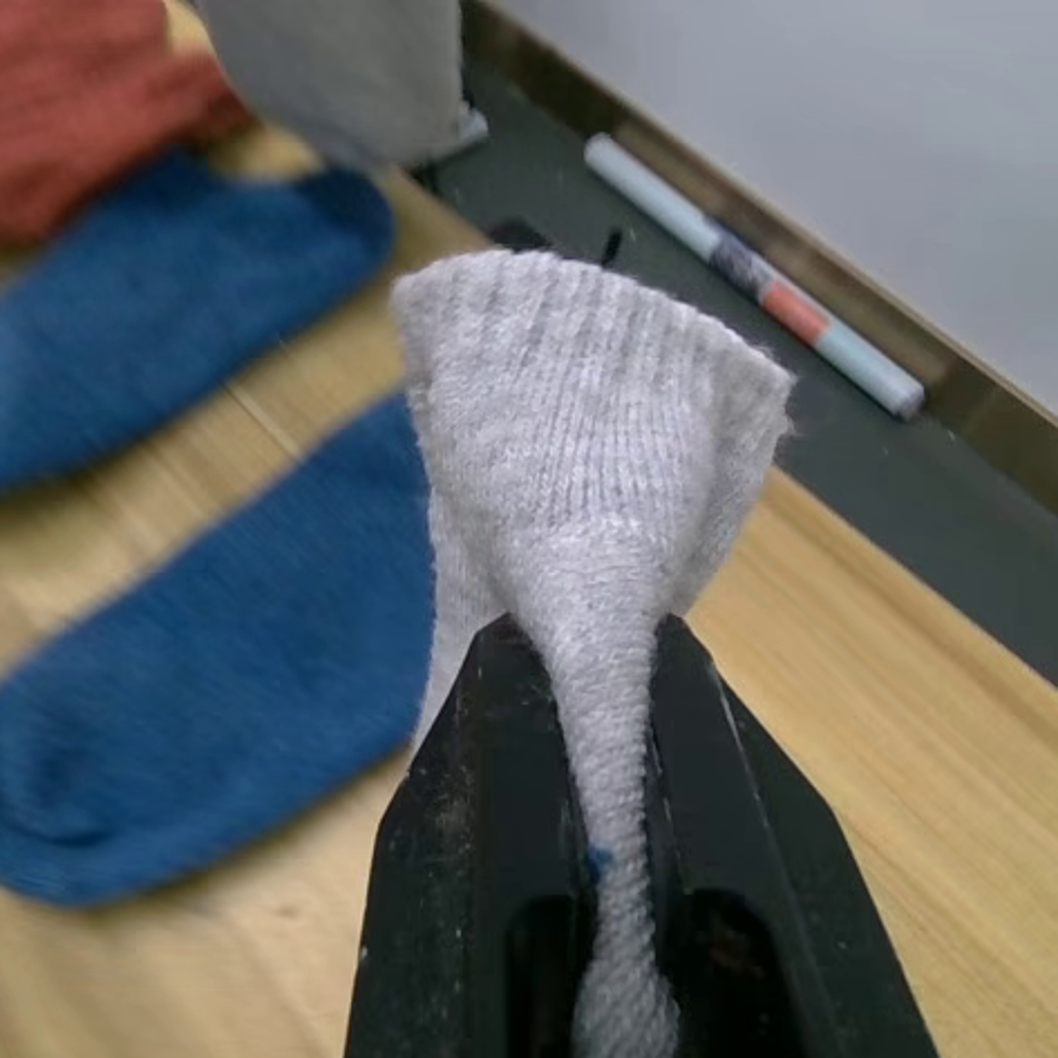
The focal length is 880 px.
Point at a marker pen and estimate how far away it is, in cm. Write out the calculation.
Position in the image: (754, 274)
Endpoints: (586, 142), (918, 408)
Apparent size = √((918 - 586)² + (408 - 142)²) = 425 px
Physical size ≈ 58.2 cm
Distance = focal length · physical size / apparent size = 880 · 58.2 / 425 = 120.5 cm
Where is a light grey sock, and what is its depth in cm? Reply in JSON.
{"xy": [591, 450], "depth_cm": 9.3}
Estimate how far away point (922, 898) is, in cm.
20.7
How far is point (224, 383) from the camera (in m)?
0.283
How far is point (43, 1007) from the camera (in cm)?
18.7
